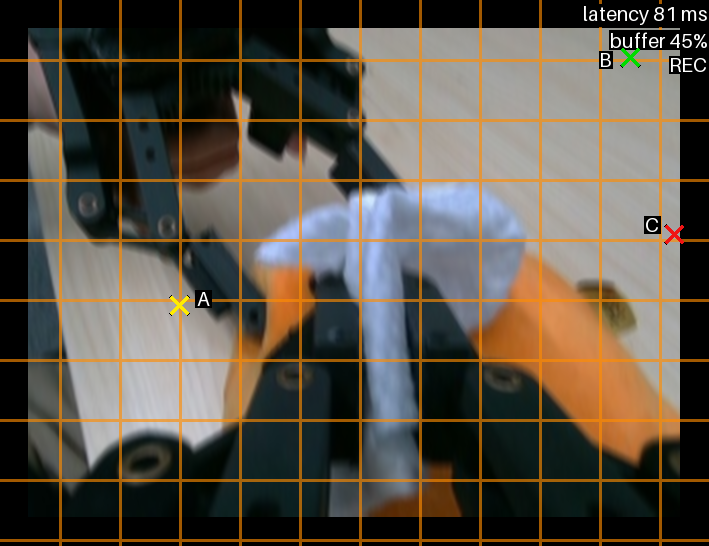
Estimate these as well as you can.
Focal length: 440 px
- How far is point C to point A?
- roughly 0.290 meters
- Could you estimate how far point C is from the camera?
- roughly 0.273 meters
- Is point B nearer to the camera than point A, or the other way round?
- point A
